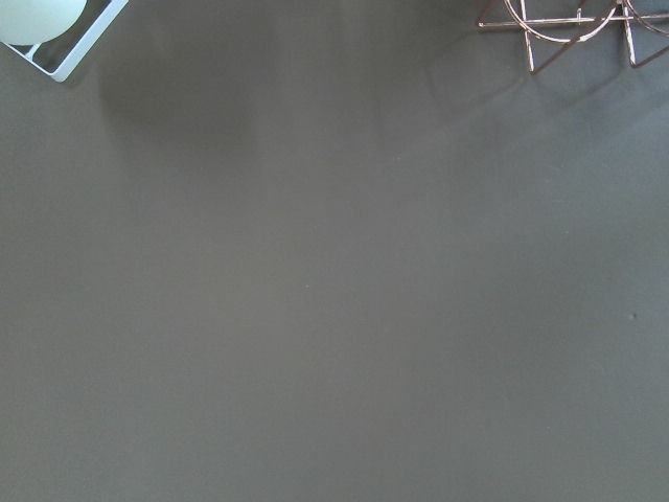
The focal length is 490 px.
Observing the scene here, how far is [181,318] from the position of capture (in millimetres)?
376

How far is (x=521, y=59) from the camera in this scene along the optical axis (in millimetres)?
401

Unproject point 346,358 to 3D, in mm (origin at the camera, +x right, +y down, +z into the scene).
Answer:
(9, 82, 382)

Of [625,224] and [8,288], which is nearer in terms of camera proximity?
[8,288]

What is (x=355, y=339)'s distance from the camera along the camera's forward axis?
0.383 metres

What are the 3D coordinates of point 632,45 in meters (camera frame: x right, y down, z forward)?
(0.249, -0.174, 0.405)

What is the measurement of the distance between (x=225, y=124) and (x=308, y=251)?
120 millimetres

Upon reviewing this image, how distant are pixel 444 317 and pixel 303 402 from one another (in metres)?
0.130

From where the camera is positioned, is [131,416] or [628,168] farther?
[628,168]

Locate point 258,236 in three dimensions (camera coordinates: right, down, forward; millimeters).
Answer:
(-60, -13, 382)

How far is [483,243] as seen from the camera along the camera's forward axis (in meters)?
0.392

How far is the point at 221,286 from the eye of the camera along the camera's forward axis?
379 mm

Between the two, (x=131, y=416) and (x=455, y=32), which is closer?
(x=131, y=416)

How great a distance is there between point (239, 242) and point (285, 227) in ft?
0.124

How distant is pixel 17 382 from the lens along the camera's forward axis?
0.367 metres

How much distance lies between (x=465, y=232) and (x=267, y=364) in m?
0.189

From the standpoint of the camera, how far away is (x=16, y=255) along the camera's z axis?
1.218ft

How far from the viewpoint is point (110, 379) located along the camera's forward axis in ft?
1.218

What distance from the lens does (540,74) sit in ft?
1.316

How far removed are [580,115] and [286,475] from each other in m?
0.374

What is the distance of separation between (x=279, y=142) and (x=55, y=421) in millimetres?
274
